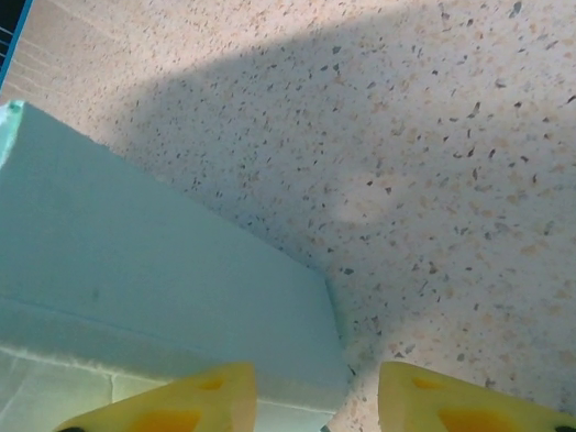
Tell me which of the point at (64, 303) and the box near (176, 273) is more distant from the lens. the box near (176, 273)
Give me the direct distance from the point at (26, 159) to the box near (176, 273). No need to be exact. approximately 4 cm
Based on this photo, what's the distance between the point at (453, 140) and the point at (398, 317)? No need to be exact. approximately 6 cm
What's the distance between the point at (443, 418) and the point at (64, 303)? No need to be exact. approximately 7 cm
